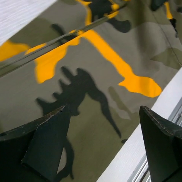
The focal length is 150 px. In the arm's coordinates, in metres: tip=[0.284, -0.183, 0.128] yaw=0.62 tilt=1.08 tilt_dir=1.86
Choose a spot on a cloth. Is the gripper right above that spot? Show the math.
Cloth: at (105, 57)
Spot straight below the gripper: (74, 108)
Offset right in the image ≈ 0.052 m
Offset up in the image ≈ 0.090 m
Image right, in the arm's axes = (cos(yaw), sin(yaw)) = (cos(0.62), sin(0.62)) = (0.814, 0.581)
Image up, in the arm's axes = (-sin(yaw), cos(yaw)) = (-0.581, 0.814)
Move = offset right × image right + offset up × image up = 0.052 × (0.814, 0.581) + 0.090 × (-0.581, 0.814) = (-0.010, 0.103) m
Target = tip + move = (0.284, -0.183) + (-0.010, 0.103) = (0.274, -0.080) m
Distance to move = √((-0.010)² + 0.103²) = 0.103 m
Lined up (within 0.02 m)? 0.103 ≥ 0.02, so no
